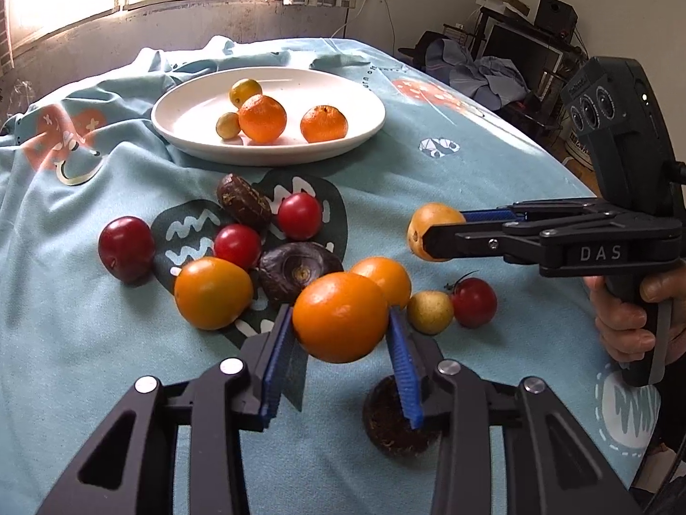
[request] Listing the dark wrinkled fruit seen at x=287, y=268 and the small tan fruit seen at x=430, y=309 by position from left to right, someone accidentally reversed the order. Which ended up last, the dark wrinkled fruit seen at x=287, y=268 or the small tan fruit seen at x=430, y=309?
[reply] the dark wrinkled fruit
[request] To put a marker next to the small tan fruit seen at x=430, y=309 on the side nearest the dark wrinkled fruit seen at x=287, y=268, should it go on the right or left of the small tan fruit seen at x=430, y=309 in the photo?
[reply] left
